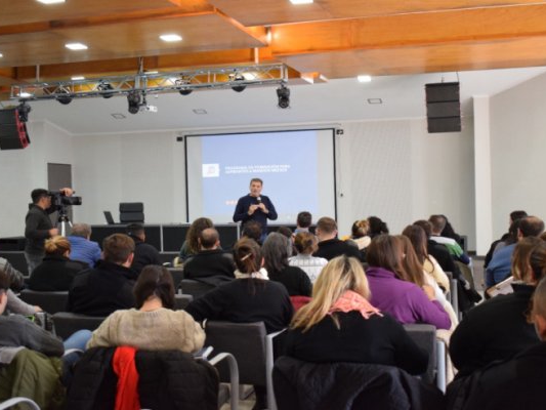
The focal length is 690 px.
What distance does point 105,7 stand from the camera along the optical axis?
5519 millimetres

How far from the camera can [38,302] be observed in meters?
4.64

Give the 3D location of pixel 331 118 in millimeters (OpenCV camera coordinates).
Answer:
(1086, -1611, 12921)

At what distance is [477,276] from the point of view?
10394 mm

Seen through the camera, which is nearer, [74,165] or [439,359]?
[439,359]

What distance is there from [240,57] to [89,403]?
6570 mm

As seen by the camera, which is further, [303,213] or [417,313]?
[303,213]

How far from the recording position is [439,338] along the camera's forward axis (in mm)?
3238

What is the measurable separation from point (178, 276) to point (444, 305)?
2.73m

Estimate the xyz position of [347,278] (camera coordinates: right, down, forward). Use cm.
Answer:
(28, 27, 257)

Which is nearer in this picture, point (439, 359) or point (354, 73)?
point (439, 359)

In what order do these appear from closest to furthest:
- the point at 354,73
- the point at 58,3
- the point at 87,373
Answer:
the point at 87,373 < the point at 58,3 < the point at 354,73

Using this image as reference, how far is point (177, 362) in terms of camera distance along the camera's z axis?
2646 mm

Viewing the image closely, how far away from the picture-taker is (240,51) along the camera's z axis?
867 cm

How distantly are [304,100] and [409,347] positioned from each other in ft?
32.3

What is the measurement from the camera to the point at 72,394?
2654 mm

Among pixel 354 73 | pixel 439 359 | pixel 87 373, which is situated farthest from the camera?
pixel 354 73

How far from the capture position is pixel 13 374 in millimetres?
2601

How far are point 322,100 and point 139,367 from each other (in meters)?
9.73

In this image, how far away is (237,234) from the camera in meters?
11.1

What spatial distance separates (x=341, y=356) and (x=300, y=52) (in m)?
5.56

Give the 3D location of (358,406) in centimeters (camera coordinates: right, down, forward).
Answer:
(28, 67, 230)

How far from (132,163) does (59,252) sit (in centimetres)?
944
